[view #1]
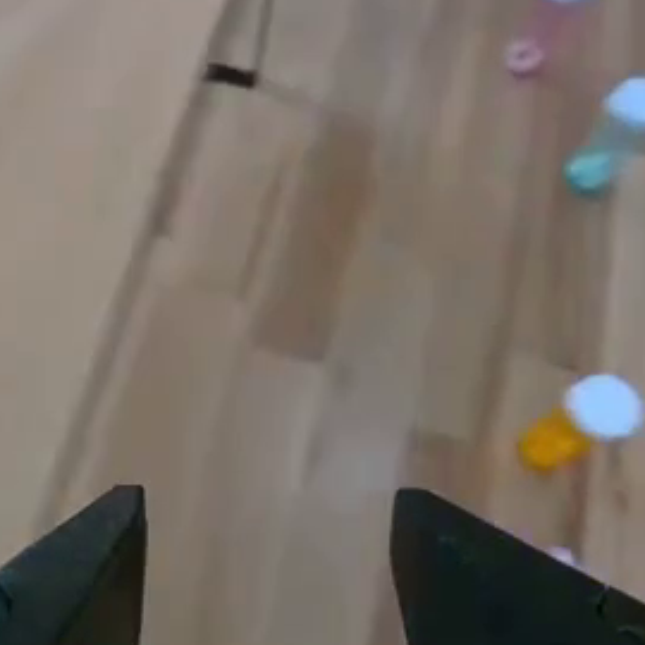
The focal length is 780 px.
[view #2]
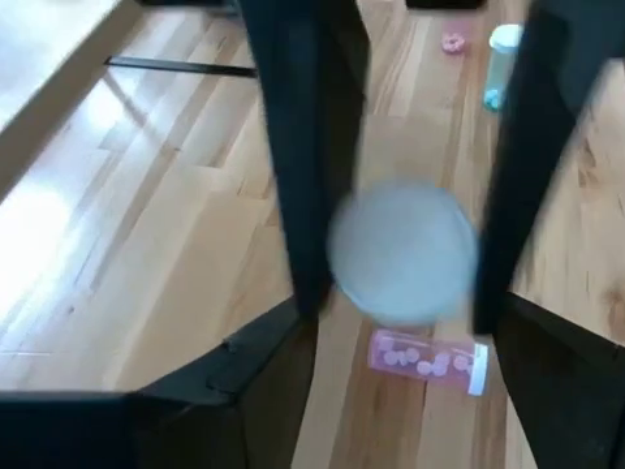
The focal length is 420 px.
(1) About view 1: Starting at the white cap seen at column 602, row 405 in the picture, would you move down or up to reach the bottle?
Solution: up
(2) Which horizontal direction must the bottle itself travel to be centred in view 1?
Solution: left
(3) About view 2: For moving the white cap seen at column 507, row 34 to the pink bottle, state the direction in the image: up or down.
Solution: down
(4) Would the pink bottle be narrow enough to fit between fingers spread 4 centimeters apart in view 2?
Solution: yep
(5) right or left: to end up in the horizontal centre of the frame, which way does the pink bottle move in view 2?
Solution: left
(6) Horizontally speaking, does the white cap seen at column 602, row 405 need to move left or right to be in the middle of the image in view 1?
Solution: left
